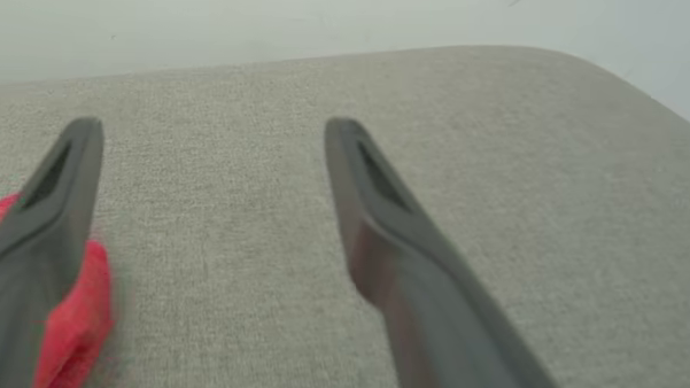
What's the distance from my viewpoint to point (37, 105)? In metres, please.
0.368
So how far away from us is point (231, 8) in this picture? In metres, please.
0.581
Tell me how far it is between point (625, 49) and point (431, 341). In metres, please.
0.759
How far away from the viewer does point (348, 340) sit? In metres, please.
0.240
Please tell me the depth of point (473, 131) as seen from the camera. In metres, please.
0.370
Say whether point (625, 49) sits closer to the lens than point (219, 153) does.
Nope
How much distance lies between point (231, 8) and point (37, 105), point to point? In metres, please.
0.274
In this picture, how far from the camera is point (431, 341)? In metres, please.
0.074
